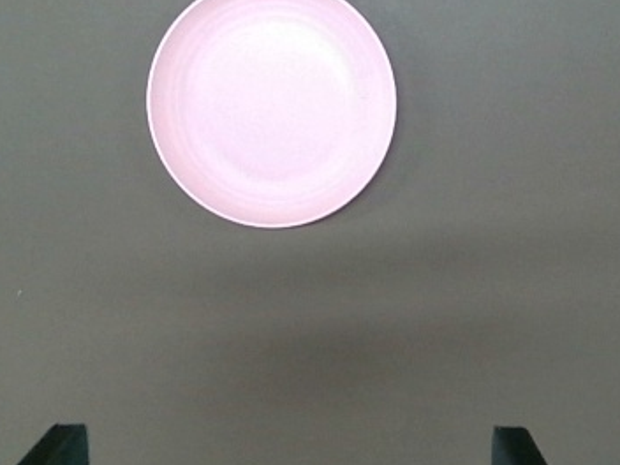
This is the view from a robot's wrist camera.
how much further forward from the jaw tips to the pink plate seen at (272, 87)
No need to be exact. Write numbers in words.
forty centimetres
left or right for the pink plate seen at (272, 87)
left
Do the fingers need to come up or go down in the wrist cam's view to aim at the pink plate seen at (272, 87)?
up
